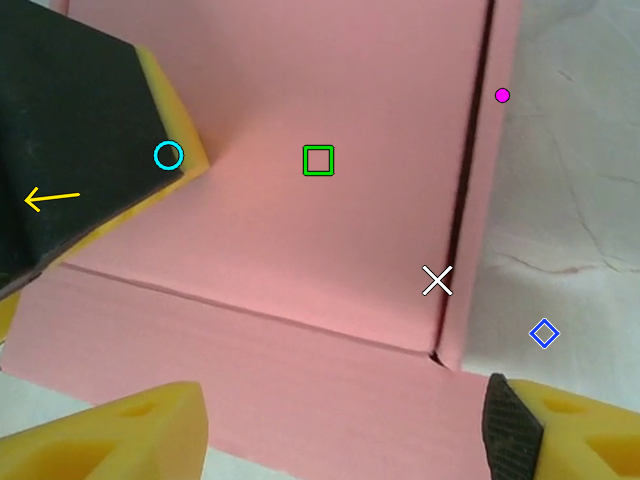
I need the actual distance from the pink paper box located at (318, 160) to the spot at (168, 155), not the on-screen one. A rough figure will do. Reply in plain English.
4 centimetres
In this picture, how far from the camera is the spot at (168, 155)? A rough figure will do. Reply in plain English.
It's 12 centimetres away.
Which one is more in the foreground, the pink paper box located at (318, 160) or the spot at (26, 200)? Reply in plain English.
The spot at (26, 200) is in front.
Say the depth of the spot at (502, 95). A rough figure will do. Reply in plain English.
13 centimetres or so.
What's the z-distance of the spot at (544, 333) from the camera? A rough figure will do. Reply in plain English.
Its depth is about 16 centimetres.
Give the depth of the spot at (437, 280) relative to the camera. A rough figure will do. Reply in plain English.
Depth: 13 centimetres.
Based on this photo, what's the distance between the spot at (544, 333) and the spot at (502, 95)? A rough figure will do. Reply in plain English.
Somewhere around 8 centimetres.
